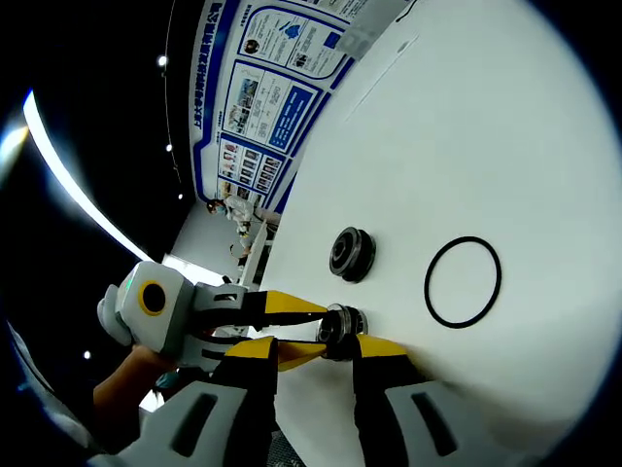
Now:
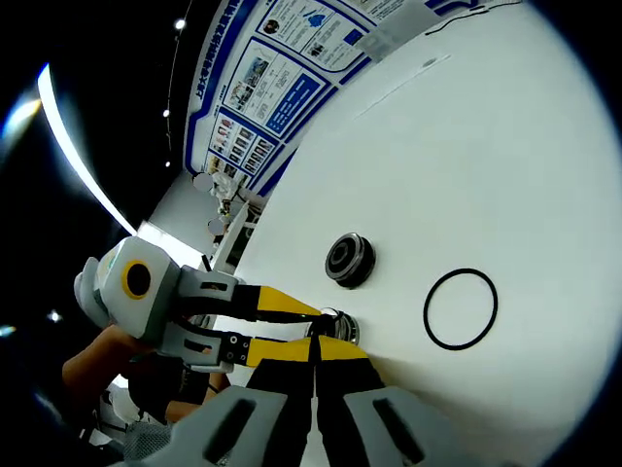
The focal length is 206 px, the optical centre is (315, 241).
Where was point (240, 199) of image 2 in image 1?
[257, 219]
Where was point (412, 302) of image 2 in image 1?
[413, 284]
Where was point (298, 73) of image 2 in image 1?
[289, 86]
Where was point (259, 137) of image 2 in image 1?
[265, 156]
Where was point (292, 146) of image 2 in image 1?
[298, 159]
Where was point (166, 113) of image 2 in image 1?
[169, 147]
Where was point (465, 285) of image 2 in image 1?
[465, 255]
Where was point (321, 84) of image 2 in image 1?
[313, 92]
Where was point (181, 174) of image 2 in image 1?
[195, 204]
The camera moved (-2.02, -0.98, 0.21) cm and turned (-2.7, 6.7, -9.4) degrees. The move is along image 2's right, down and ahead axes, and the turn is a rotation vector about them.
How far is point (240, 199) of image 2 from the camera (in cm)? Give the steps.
Same point in image 1: (257, 219)
Lens distortion: small
Without the rotation = (257, 219) rotated by (2.7, -6.7, 9.4) degrees = (235, 196)
Parallax in x = 235 − 240 = -5 px, too small to triangulate
Depth ≈ 228.4 cm
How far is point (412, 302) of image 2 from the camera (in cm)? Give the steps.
Same point in image 1: (413, 284)
Lens distortion: too large to triangulate
Depth ≈ 11.1 cm
